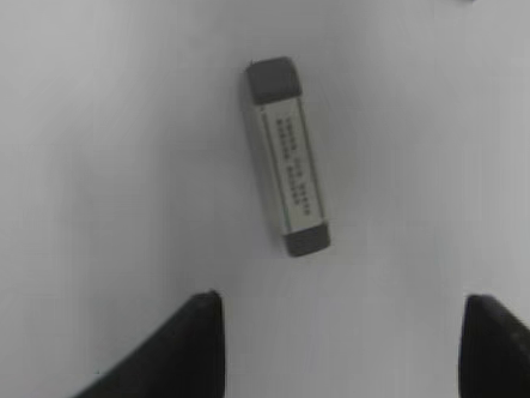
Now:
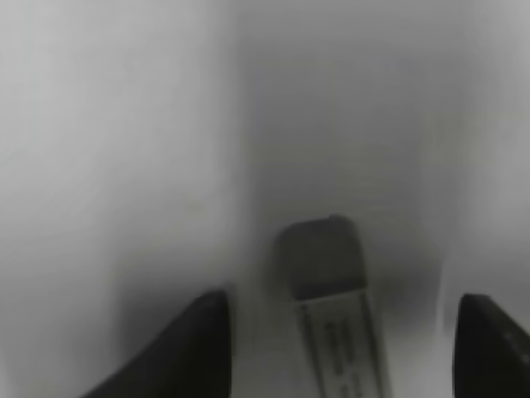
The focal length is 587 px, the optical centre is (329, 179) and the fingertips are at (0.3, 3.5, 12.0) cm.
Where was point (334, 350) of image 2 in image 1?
[282, 140]
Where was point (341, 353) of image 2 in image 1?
[287, 142]
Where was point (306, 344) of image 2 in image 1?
[265, 135]
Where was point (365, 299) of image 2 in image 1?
[300, 103]
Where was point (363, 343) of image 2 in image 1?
[300, 135]
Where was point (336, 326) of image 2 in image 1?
[283, 123]
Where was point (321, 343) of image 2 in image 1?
[274, 134]
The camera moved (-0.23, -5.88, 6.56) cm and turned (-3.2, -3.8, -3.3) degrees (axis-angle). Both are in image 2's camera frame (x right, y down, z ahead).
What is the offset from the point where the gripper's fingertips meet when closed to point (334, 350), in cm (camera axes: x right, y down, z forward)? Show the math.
In image 1: (282, 140)
Lens distortion: small
Without the rotation = (282, 140) rotated by (3.2, 3.8, 3.3) degrees = (324, 106)
Parallax in y = 106 - 350 = -244 px
Pixels from centre = 106 - 179 = -73 px
Depth = (focal length · move down - pixels from centre · move ahead) / parallax = (587 · (-5.88) - (-73) · 6.56) / (-244) = (-3451.56 - (-478.88)) / (-244) = -2972.68 / (-244) = 12.2 cm
Right of the camera = (x - centre x) · depth / focal length = (334 - 329) · 12.2 / 587 = 0.1 cm
Down from the camera = (y - centre y) · depth / focal length = (350 - 179) · 12.2 / 587 = 3.6 cm
Offset = (right, down, depth) - fingertips = (0.1, 3.6, 12.2) - (0.3, 3.5, 12.0) = (-0.2, 0.1, 0.2) cm
Would closing now pinch that exact spot? yes
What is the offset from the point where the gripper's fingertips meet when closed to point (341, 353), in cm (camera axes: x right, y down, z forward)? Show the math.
In image 1: (287, 142)
Lens distortion: small
Without the rotation = (287, 142) rotated by (3.2, 3.8, 3.3) degrees = (329, 108)
Parallax in y = 108 - 353 = -245 px
Pixels from centre = 108 - 179 = -71 px
Depth = (focal length · move down - pixels from centre · move ahead) / parallax = (587 · (-5.88) - (-71) · 6.56) / (-245) = (-3451.56 - (-465.76)) / (-245) = -2985.8 / (-245) = 12.2 cm
Right of the camera = (x - centre x) · depth / focal length = (341 - 329) · 12.2 / 587 = 0.2 cm
Down from the camera = (y - centre y) · depth / focal length = (353 - 179) · 12.2 / 587 = 3.6 cm
Offset = (right, down, depth) - fingertips = (0.2, 3.6, 12.2) - (0.3, 3.5, 12.0) = (-0.1, 0.1, 0.2) cm
Would closing now pinch that exact spot? yes
